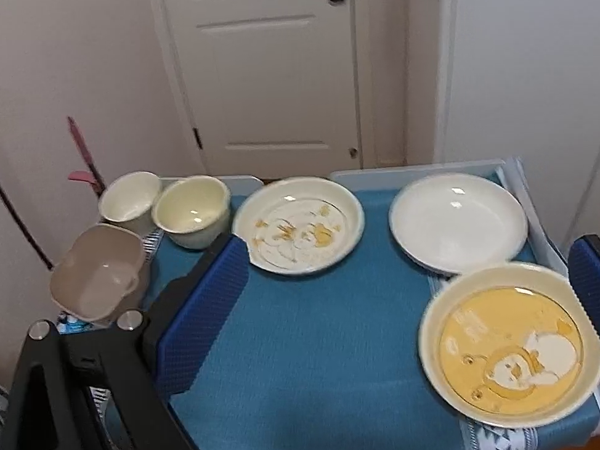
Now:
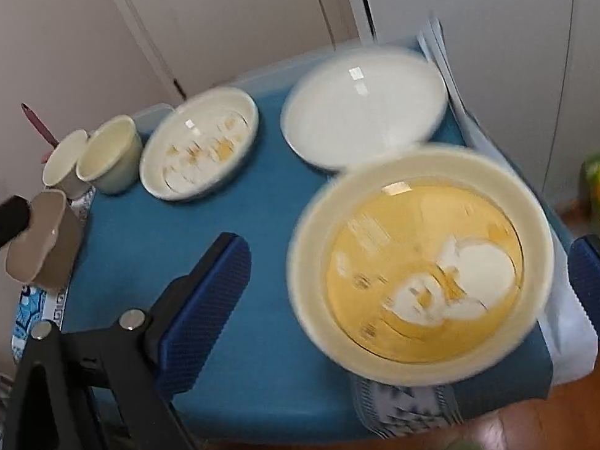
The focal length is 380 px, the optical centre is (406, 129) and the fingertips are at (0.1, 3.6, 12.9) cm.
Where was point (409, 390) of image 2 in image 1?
[506, 434]
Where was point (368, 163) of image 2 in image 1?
[470, 270]
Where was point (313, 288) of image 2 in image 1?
[434, 362]
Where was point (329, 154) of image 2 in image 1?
[431, 257]
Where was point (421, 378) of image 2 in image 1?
[516, 424]
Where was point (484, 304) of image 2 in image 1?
[557, 375]
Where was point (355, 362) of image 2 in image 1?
[476, 414]
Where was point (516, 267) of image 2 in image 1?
[577, 351]
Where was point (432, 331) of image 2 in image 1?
[522, 393]
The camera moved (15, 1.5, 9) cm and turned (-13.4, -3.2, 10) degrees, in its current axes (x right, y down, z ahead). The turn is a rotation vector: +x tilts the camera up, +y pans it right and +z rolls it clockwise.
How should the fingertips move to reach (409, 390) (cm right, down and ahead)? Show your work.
Match in image 1: (506, 434)
Lens distortion: too large to triangulate
Depth: about 21.9 cm
Right of the camera: about 0.2 cm
Down from the camera: about 18.1 cm
From the fingertips = (right, down, depth) - fingertips = (0.2, 18.1, 21.9) - (0.1, 3.6, 12.9) = (0.1, 14.5, 9.0) cm
Would closing now pinch that exact spot? no
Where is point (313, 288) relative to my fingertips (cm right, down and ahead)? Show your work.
Match in image 1: (434, 362)
Lens distortion: too large to triangulate
Depth: about 26.9 cm
Right of the camera: about -7.1 cm
Down from the camera: about 12.2 cm
From the fingertips = (right, down, depth) - fingertips = (-7.1, 12.2, 26.9) - (0.1, 3.6, 12.9) = (-7.2, 8.6, 14.0) cm
Would closing now pinch that exact spot? no
